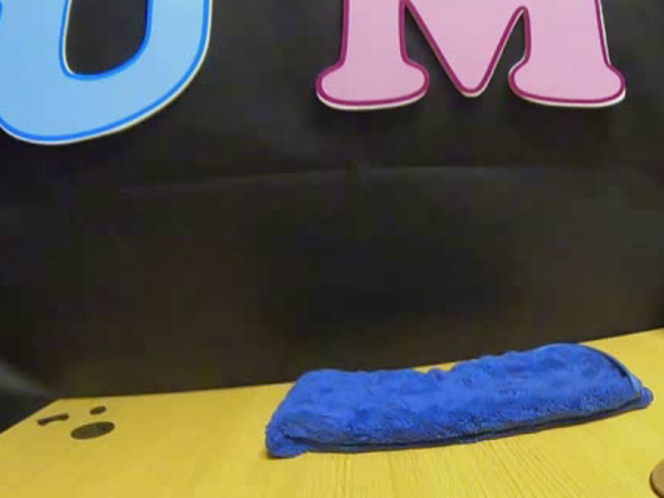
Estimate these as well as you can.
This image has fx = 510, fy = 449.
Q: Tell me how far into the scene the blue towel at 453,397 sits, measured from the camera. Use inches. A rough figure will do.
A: roughly 17 in
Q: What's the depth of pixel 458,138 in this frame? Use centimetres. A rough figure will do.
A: roughly 54 cm
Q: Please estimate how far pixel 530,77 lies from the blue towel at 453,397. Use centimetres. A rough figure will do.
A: roughly 41 cm
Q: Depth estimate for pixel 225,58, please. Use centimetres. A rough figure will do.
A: roughly 51 cm
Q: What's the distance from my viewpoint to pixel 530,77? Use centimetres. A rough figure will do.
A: roughly 51 cm
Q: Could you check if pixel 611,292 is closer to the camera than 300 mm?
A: no
